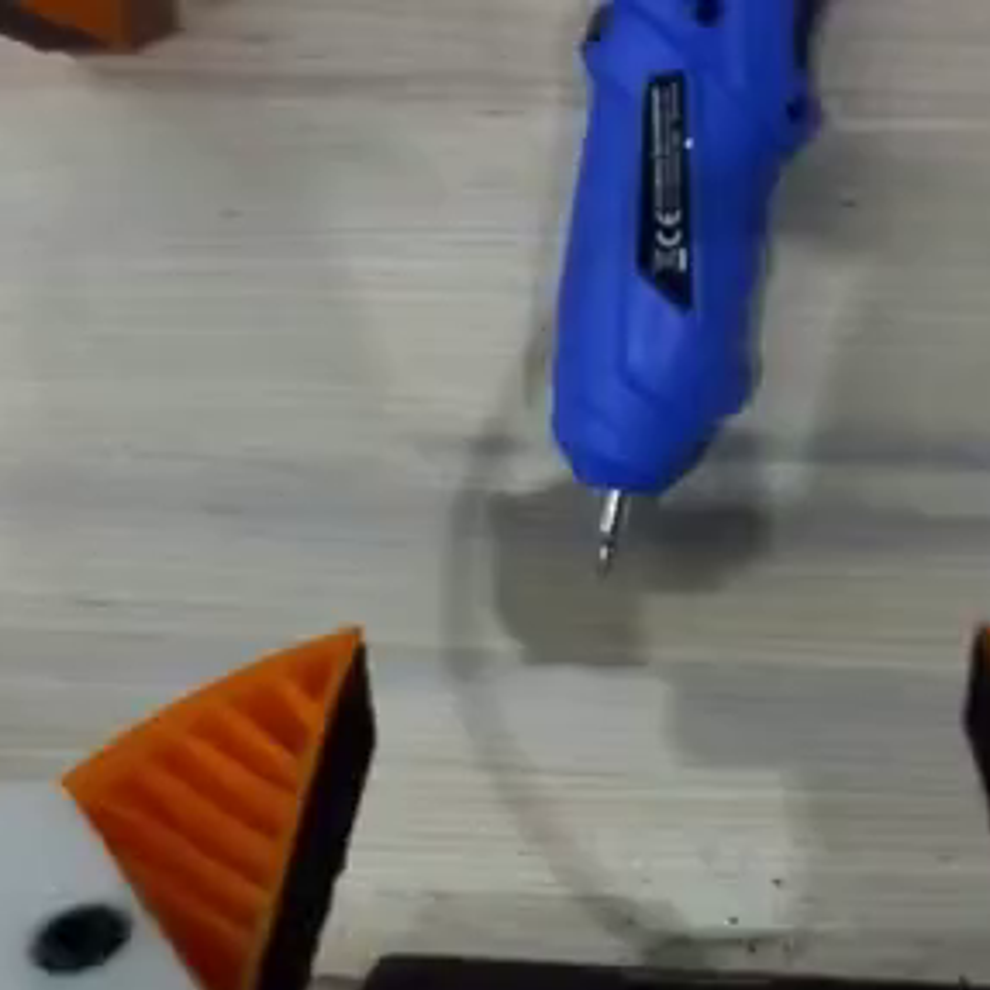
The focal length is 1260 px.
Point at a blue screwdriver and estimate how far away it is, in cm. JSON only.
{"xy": [701, 63], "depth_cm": 27.7}
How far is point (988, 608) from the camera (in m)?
0.347
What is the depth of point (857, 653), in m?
0.352
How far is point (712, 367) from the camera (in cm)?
29.7
